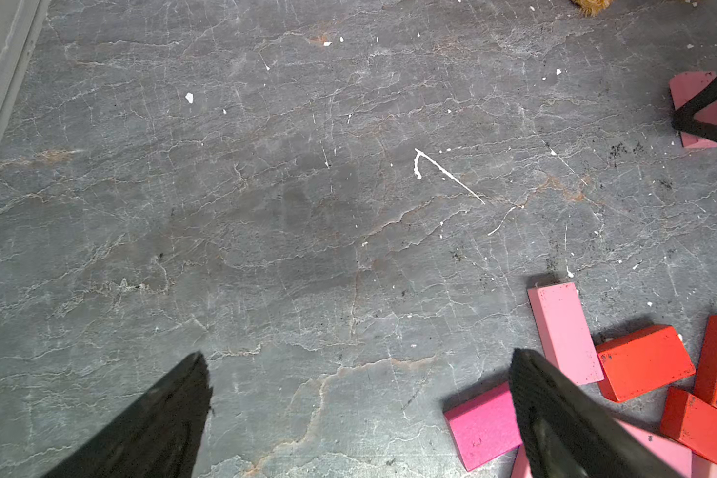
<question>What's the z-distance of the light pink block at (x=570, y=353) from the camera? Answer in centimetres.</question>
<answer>21.5 cm.</answer>
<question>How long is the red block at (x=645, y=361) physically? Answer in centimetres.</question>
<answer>5.9 cm.</answer>
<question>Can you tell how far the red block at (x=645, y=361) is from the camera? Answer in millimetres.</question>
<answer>216 mm.</answer>
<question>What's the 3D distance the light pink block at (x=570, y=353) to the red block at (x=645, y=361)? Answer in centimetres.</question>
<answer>5.0 cm.</answer>
